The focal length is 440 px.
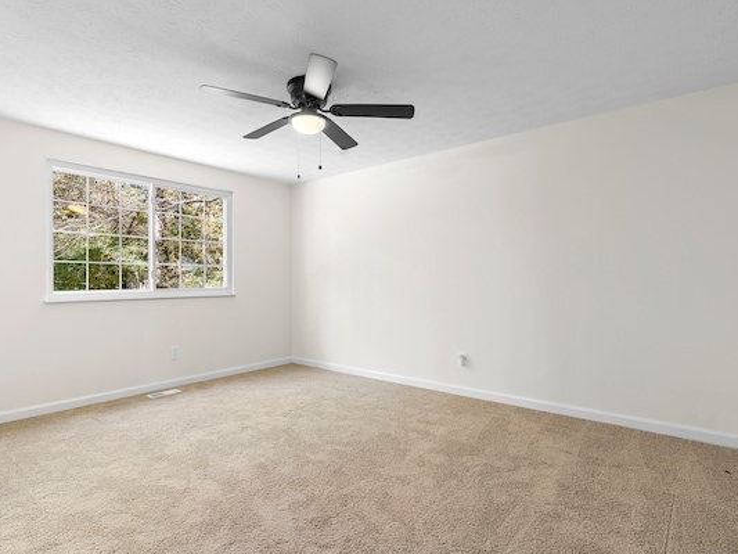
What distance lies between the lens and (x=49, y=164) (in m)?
3.55

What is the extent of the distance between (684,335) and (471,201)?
1943mm

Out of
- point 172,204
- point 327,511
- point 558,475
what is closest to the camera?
point 327,511

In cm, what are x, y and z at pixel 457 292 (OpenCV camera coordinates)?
(84, 15, 423)

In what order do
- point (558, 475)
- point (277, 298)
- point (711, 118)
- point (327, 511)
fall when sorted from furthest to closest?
point (277, 298) → point (711, 118) → point (558, 475) → point (327, 511)

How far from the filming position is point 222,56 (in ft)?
8.08

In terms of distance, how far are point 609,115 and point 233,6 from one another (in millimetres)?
2818

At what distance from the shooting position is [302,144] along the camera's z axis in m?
3.95

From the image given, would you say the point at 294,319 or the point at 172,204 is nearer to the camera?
the point at 172,204

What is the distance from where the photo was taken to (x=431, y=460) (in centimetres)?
269

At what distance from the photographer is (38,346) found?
3438 mm

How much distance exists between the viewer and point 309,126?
2.62m

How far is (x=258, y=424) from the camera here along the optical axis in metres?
3.29

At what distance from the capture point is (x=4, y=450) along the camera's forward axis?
271 cm

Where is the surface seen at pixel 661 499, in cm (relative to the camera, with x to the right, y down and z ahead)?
(148, 113, 227)

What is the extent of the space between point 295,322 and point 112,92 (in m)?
3.40

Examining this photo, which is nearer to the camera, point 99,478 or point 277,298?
point 99,478

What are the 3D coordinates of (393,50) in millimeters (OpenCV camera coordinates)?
(134, -1249, 2436)

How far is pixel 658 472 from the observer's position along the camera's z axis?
256 centimetres

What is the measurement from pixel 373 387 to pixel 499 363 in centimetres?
127

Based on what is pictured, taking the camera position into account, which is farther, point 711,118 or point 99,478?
point 711,118

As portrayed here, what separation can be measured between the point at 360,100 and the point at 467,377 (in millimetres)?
2629

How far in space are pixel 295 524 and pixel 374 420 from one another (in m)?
1.49
